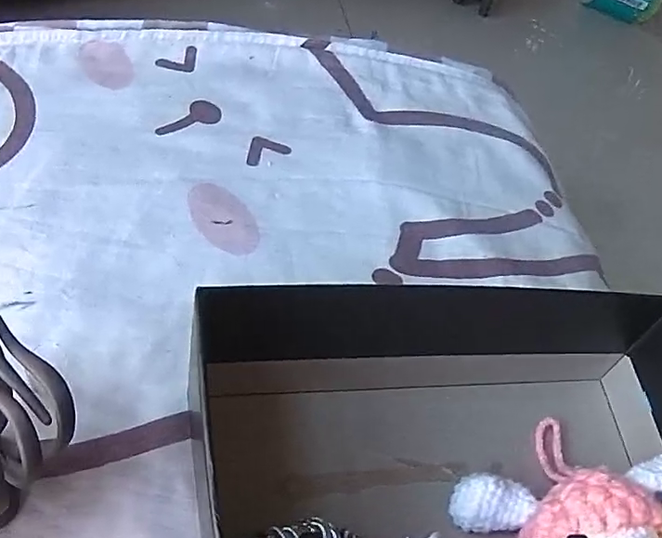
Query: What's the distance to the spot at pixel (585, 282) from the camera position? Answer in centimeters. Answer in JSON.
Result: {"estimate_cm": 36.7}
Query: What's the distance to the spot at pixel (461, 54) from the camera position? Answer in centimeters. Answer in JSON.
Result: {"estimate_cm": 82.0}
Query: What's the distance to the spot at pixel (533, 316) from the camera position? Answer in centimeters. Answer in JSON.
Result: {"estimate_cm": 26.7}
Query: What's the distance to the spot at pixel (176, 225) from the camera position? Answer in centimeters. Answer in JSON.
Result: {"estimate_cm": 32.7}
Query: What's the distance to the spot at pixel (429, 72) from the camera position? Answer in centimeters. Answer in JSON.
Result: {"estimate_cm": 44.6}
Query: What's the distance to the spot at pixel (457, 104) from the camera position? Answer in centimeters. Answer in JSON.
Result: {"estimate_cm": 43.6}
